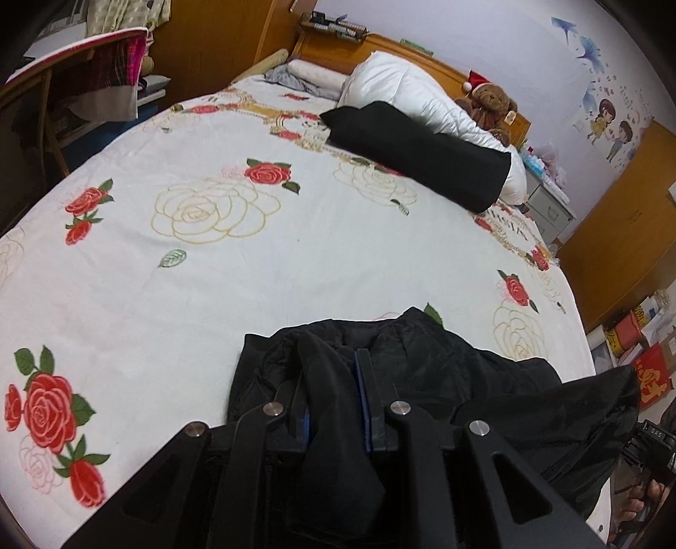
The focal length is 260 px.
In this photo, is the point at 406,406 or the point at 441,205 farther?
the point at 441,205

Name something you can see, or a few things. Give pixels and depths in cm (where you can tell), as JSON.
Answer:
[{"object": "wooden headboard", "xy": [380, 47]}, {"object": "white quilted duvet", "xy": [402, 89], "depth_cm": 72.2}, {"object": "dark jacket", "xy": [423, 363], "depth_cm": 21.4}, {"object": "rose-printed bedspread", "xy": [296, 254], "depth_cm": 33.5}, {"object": "brown teddy bear", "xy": [492, 106], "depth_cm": 89.8}]

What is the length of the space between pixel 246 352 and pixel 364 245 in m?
0.254

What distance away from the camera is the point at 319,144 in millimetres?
591

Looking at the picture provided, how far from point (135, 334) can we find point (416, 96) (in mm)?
1035

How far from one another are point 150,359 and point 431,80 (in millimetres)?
1292

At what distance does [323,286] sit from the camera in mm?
318

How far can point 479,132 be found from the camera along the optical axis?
746mm

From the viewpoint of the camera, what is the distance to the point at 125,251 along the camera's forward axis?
9.82 inches

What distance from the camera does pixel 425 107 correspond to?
0.715 metres

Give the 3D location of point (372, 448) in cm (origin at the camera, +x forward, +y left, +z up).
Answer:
(6.6, -1.1, -4.7)

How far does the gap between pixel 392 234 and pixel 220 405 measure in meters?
0.371

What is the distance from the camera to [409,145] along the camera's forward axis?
585 mm

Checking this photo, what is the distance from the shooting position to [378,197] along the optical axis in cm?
50.1

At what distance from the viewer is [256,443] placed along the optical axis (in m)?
0.062

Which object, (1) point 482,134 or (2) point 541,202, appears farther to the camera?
(2) point 541,202

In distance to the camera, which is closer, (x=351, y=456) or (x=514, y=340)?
(x=351, y=456)

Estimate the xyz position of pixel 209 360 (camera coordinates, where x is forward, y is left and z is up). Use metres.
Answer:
(0.218, 0.116, -0.066)
